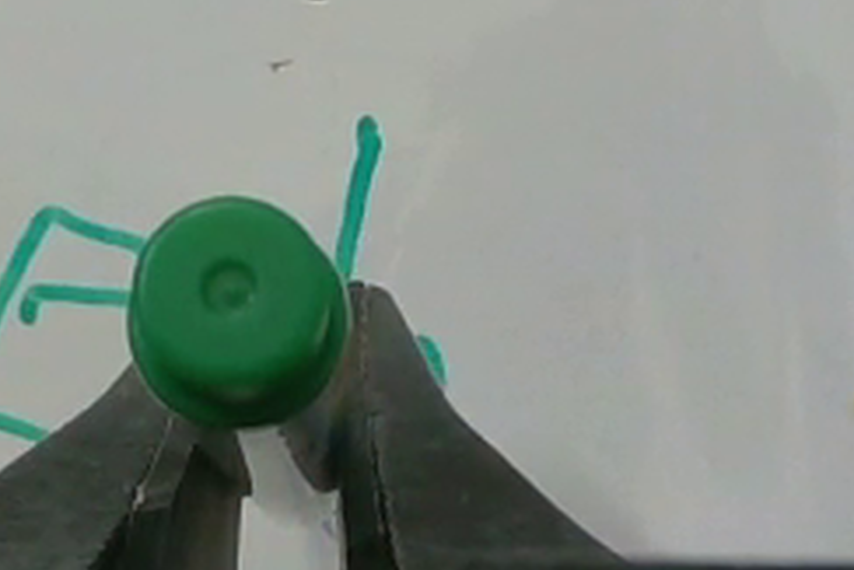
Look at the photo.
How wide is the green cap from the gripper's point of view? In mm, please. 15 mm
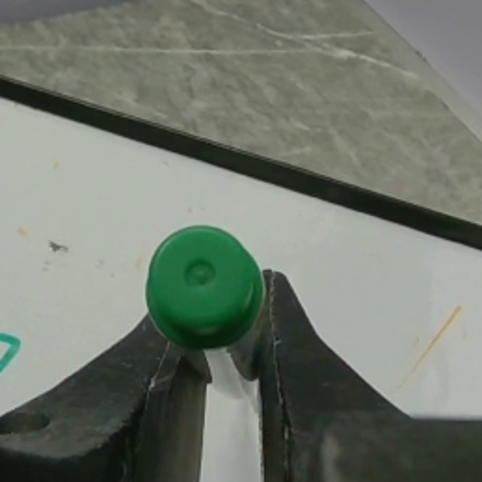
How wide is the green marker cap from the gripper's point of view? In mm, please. 15 mm
